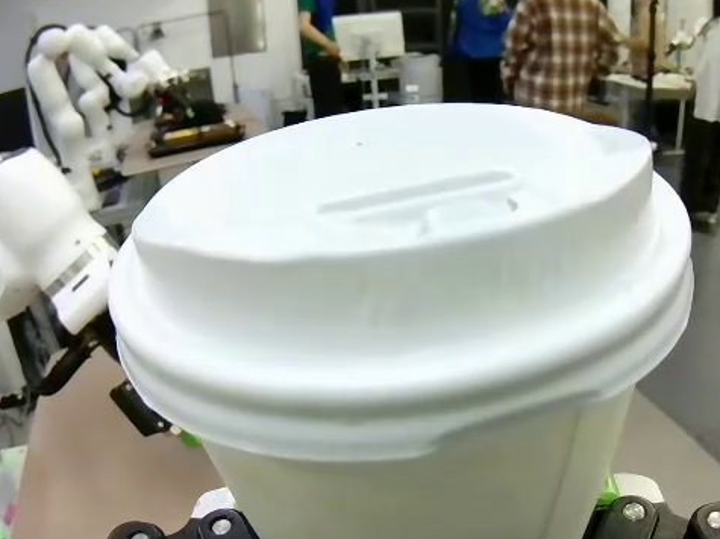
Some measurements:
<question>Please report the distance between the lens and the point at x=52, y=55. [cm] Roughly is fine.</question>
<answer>172 centimetres</answer>
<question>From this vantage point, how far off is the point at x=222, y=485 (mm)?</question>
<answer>590 millimetres</answer>
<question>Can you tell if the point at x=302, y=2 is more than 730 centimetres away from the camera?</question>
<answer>No</answer>
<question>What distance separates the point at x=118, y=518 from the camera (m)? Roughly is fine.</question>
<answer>0.55 metres</answer>
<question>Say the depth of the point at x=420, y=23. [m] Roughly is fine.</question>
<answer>6.51 metres</answer>
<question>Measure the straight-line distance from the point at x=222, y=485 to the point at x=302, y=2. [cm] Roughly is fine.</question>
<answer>424 centimetres</answer>
